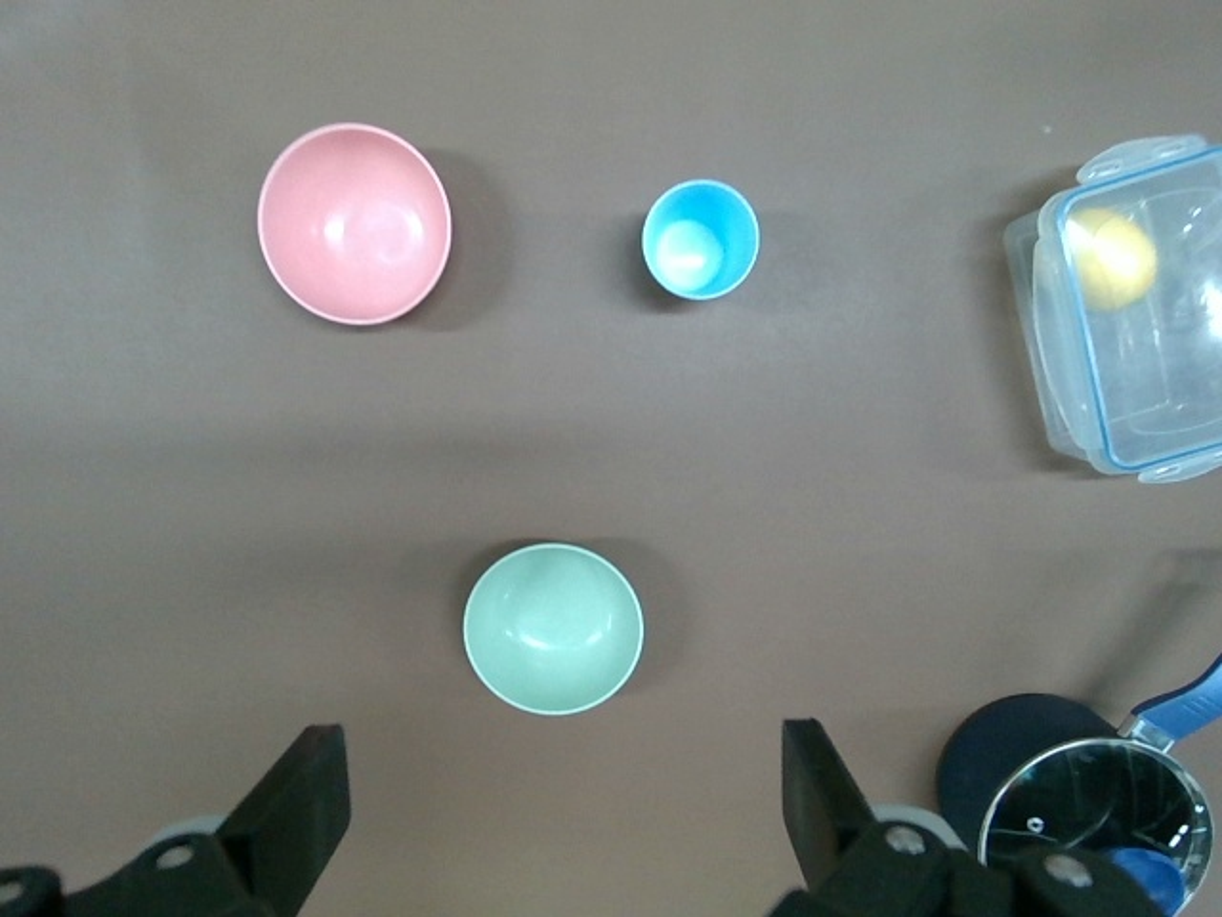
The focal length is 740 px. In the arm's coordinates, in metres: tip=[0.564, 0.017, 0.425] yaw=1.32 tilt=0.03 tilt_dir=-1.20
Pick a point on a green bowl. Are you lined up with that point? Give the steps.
Green bowl: pixel (556, 627)
Spot straight below the gripper: (609, 465)
Error right in the picture ~ -0.044 m
Error up in the picture ~ -0.132 m
Picture right, in the arm's axes = (cos(yaw), sin(yaw)) = (cos(1.32), sin(1.32)) = (0.248, 0.969)
Picture up, in the arm's axes = (-sin(yaw), cos(yaw)) = (-0.969, 0.248)
Move = error right * picture right + error up * picture up = -0.044 * (0.248, 0.969) + (-0.132) * (-0.969, 0.248) = (0.117, -0.075) m
Goal = tip + move = (0.564, 0.017) + (0.117, -0.075) = (0.681, -0.058) m
Length of the move = sqrt(0.117**2 + (-0.075)**2) = 0.139 m
Lined up (within 0.02 m)? 0.139 >= 0.02, so no
